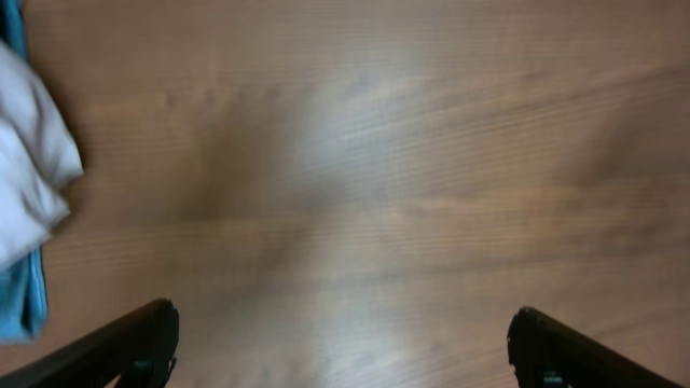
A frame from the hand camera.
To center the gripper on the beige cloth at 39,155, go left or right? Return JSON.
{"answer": "left"}

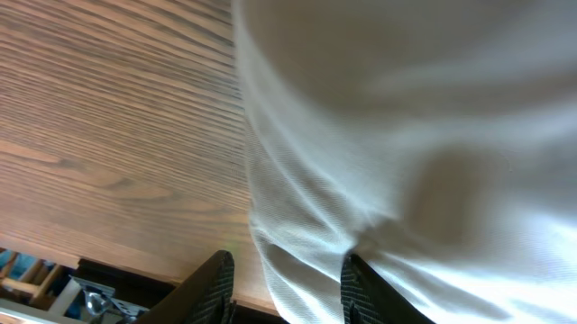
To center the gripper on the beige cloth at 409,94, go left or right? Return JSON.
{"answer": "right"}

